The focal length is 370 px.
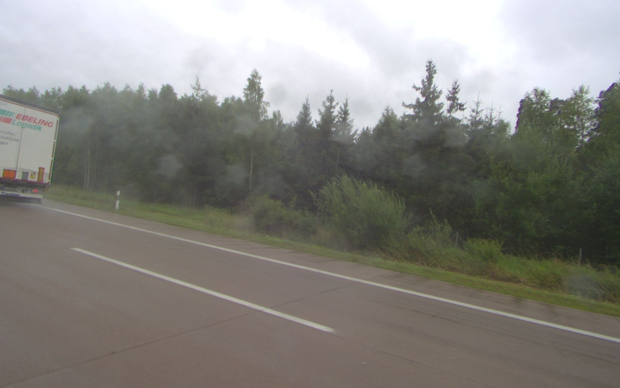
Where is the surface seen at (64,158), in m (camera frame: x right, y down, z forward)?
(-9.92, -1.37, 14.64)

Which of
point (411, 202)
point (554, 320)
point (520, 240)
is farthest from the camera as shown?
point (411, 202)

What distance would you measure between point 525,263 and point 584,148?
1551 cm

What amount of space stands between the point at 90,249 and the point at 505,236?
66.4 feet

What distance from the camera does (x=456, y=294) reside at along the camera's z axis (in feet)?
28.9

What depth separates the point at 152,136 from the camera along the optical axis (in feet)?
136

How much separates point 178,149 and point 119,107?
13.1 m

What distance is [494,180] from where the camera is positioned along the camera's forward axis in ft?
70.1

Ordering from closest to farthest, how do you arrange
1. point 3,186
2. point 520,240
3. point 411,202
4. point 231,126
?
point 3,186 → point 520,240 → point 411,202 → point 231,126

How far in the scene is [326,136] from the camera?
28.7 meters

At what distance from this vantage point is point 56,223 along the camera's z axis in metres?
14.5

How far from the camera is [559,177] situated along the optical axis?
21.2 metres

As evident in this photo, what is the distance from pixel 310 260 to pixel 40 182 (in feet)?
37.0

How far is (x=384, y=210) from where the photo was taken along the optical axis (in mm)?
18561

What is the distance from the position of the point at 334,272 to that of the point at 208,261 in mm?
3077

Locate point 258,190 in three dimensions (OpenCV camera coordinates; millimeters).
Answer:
(-4576, -283, 32316)

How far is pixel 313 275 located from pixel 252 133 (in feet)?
91.5

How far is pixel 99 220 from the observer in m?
13.8

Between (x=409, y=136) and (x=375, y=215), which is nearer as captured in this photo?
(x=375, y=215)

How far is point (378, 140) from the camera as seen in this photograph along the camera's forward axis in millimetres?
43247

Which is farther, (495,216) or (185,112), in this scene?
(185,112)

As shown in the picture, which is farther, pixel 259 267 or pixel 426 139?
pixel 426 139

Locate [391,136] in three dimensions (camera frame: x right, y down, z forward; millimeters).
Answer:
(8636, -5874, 40100)
